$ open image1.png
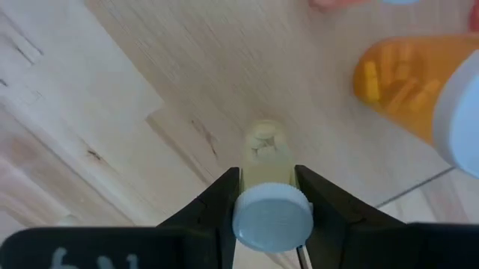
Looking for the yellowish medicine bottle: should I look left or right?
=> right
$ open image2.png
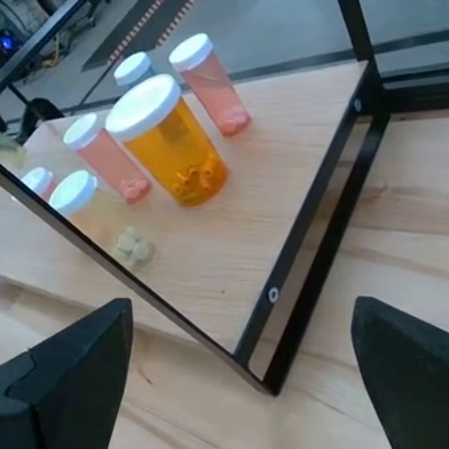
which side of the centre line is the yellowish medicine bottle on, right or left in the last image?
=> left
